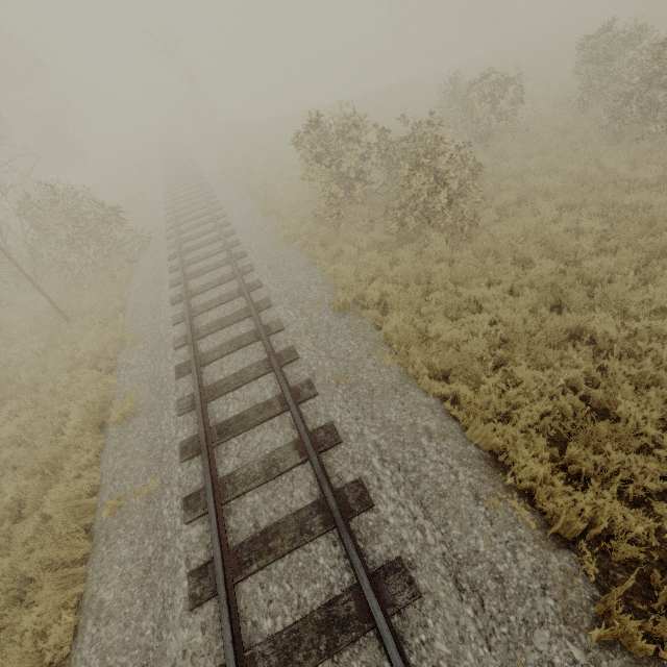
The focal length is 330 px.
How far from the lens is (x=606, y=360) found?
5289 millimetres

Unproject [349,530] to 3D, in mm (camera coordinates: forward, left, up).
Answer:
(4113, -199, -2436)

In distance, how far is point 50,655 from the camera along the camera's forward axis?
4.25 m

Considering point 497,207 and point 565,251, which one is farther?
point 497,207

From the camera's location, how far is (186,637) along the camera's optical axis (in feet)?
12.5

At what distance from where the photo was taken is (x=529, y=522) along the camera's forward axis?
3.99 m

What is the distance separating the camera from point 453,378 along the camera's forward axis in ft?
19.5

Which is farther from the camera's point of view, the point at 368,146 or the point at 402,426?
the point at 368,146

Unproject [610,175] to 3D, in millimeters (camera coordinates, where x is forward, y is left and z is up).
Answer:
(9320, -7733, 4413)

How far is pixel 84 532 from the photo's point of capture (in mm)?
5621

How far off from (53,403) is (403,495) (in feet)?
26.8

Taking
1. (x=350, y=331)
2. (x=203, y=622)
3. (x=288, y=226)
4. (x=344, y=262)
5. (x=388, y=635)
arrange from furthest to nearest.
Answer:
(x=288, y=226), (x=344, y=262), (x=350, y=331), (x=203, y=622), (x=388, y=635)

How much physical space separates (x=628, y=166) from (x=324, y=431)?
38.6 feet

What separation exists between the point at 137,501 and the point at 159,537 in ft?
2.95

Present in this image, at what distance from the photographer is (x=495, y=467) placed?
188 inches

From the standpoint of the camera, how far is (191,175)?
783 inches

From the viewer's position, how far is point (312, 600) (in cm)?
377

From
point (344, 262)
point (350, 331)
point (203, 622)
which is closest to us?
point (203, 622)

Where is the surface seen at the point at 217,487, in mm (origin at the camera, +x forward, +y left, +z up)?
(4949, 1724, -2281)

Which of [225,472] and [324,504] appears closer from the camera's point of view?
[324,504]

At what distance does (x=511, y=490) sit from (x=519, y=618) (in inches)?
56.0

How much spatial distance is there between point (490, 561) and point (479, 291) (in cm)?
508
